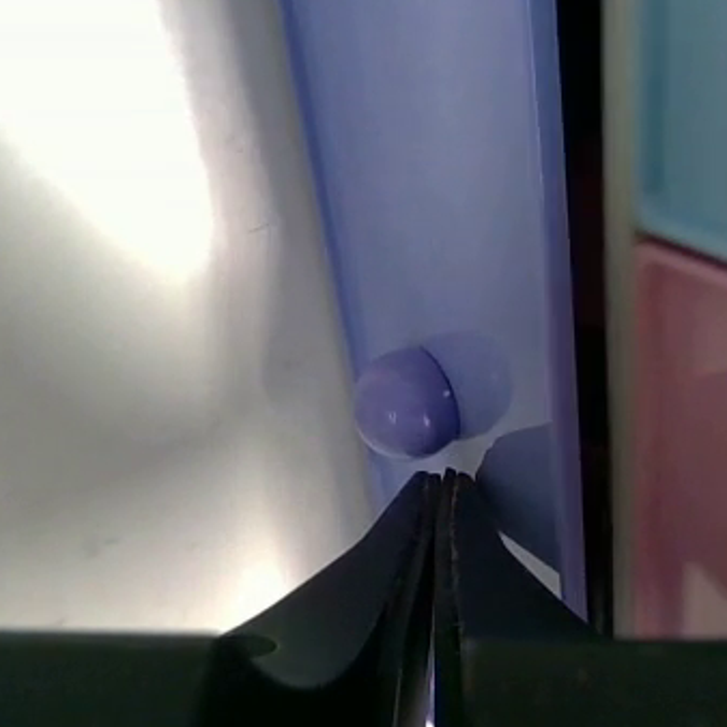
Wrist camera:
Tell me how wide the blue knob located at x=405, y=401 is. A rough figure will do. around 2cm
